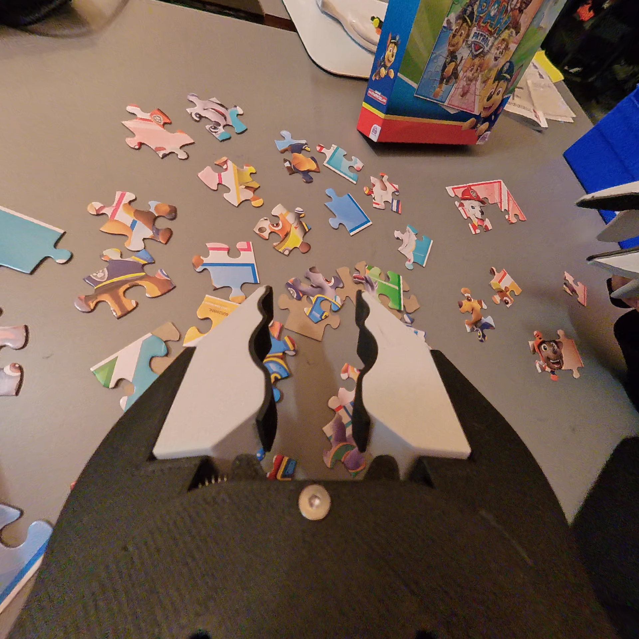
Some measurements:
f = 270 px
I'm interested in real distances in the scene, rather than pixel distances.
Length of the straight line joining the spot at column 428, row 353 and the spot at column 6, row 302?
Between the spot at column 428, row 353 and the spot at column 6, row 302, the distance is 21.7 cm.
Who is nearer to the camera, the spot at column 428, row 353 or the spot at column 142, row 66?
Between the spot at column 428, row 353 and the spot at column 142, row 66, the one that comes first in depth is the spot at column 428, row 353.
Need to know how much deeper the spot at column 344, row 287 is than the spot at column 86, row 270.
Relative to the camera, the spot at column 344, row 287 is deeper than the spot at column 86, row 270 by 6.1 cm.
What's the z-distance of the spot at column 192, row 137 from the camera?
The distance from the camera to the spot at column 192, row 137 is 22.2 cm.
What's the distance from my viewpoint to the spot at column 145, row 267?
The depth of the spot at column 145, row 267 is 17.8 cm.
Say the depth of the spot at column 6, row 302.
In camera coordinates, the spot at column 6, row 302 has a depth of 14.7 cm.
Kindly provide the distance between the spot at column 142, row 66 and the spot at column 192, row 137.
The direct distance between the spot at column 142, row 66 and the spot at column 192, row 137 works out to 7.6 cm.
